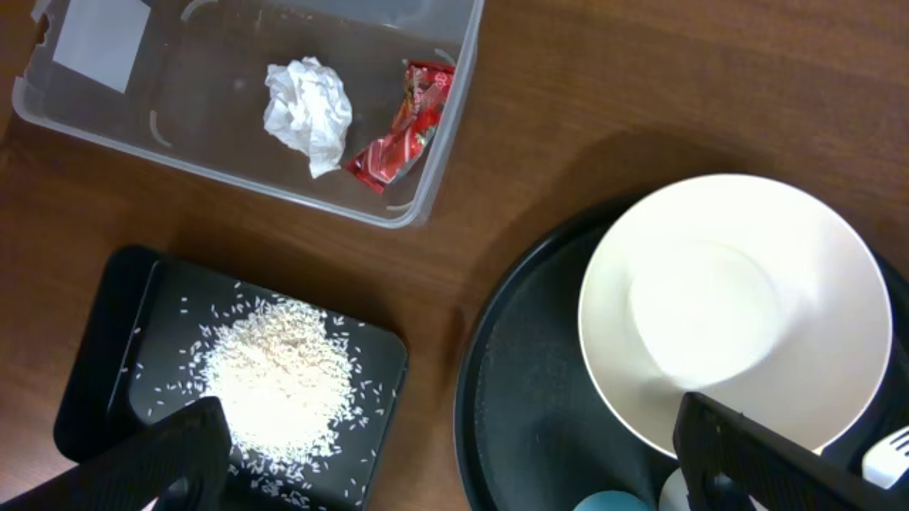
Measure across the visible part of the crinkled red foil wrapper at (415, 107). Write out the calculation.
True size ~ 11.5 cm
Endpoints: (367, 184), (443, 64)
Size in the image = sqrt((443 - 367)**2 + (184 - 64)**2) = 142 px
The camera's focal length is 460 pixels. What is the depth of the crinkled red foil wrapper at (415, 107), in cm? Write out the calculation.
Depth = focal length * true size / size in the image = 460 * 11.5 / 142 = 37.3 cm
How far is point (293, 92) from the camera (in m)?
0.371
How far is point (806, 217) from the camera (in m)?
0.321
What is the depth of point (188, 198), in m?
0.419
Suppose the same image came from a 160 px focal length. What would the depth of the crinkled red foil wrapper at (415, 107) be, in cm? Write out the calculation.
Depth = focal length * true size / size in the image = 160 * 11.5 / 142 = 13.0 cm
